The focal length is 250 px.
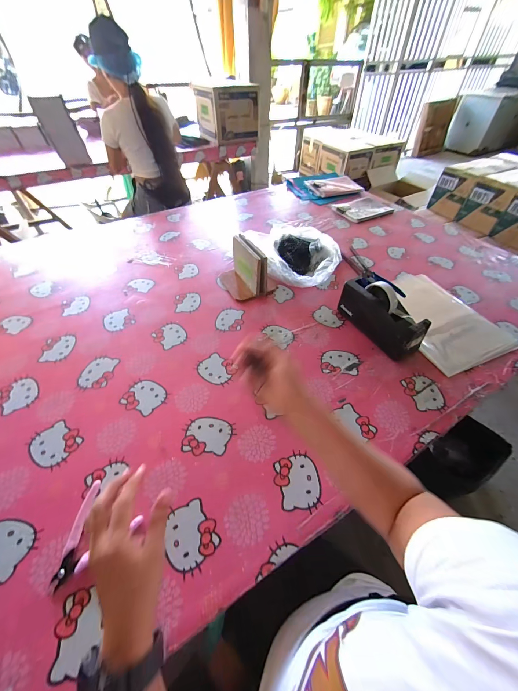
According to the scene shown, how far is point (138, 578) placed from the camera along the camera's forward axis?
24.3 cm

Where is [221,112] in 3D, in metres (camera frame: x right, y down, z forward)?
(-0.244, -1.526, 1.655)

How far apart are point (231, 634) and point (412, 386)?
1.844 ft

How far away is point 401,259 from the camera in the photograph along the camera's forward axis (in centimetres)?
83.6

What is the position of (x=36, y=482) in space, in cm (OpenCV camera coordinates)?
(-36.6, 22.5, 41.6)

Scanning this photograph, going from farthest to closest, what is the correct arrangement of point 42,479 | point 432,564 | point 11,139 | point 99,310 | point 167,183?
point 11,139
point 167,183
point 99,310
point 42,479
point 432,564

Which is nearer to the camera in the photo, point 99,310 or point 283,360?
point 283,360

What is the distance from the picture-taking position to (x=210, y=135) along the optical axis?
188.4 cm

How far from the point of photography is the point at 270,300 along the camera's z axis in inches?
27.61

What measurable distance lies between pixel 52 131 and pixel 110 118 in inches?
17.82

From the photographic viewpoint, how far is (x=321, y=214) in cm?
105.6

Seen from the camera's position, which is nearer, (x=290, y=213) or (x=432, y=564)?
(x=432, y=564)

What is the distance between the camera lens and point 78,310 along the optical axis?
0.681 meters

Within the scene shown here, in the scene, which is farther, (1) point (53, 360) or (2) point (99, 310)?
(2) point (99, 310)

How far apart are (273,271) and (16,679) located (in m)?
0.814

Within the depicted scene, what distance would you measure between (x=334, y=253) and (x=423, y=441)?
55.8 centimetres

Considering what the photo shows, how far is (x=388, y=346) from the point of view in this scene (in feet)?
1.835

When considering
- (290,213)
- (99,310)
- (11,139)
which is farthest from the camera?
(11,139)

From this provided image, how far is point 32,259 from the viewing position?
85.9 centimetres

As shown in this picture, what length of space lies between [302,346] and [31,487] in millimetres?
556

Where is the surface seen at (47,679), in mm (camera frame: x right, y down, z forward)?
(-239, 378, 286)

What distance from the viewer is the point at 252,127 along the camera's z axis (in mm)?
1769

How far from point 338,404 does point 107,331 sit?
571mm
